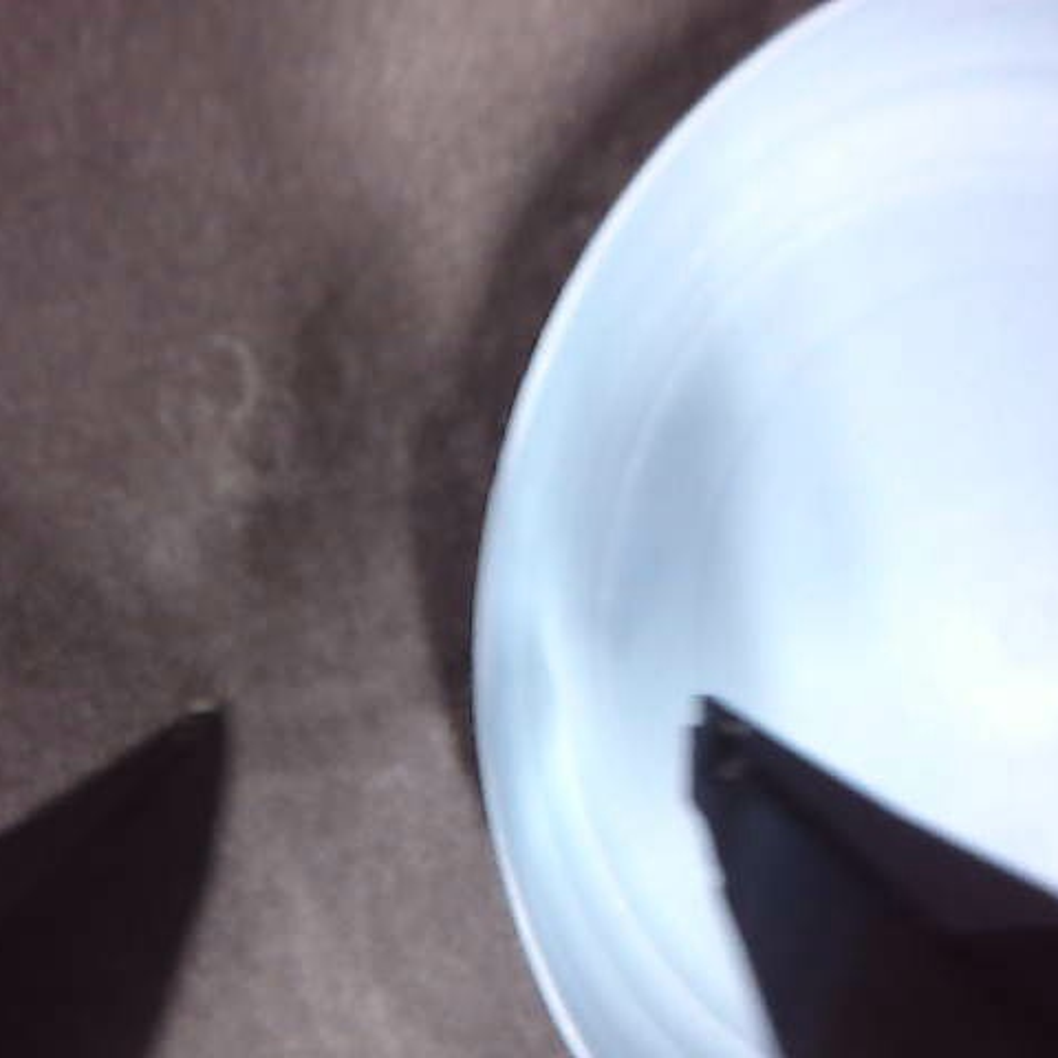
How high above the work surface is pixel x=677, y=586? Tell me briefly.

Relative to the work surface, the height of pixel x=677, y=586 is 0.0 centimeters.

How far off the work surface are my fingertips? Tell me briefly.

The fingertips are 2.2 centimeters off the work surface.

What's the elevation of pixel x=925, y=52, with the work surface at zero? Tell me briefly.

Relative to the work surface, the height of pixel x=925, y=52 is 2.0 centimeters.

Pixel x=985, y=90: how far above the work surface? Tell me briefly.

Relative to the work surface, the height of pixel x=985, y=90 is 1.5 centimeters.

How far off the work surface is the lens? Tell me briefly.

The lens's height over the work surface is 15.2 centimeters.

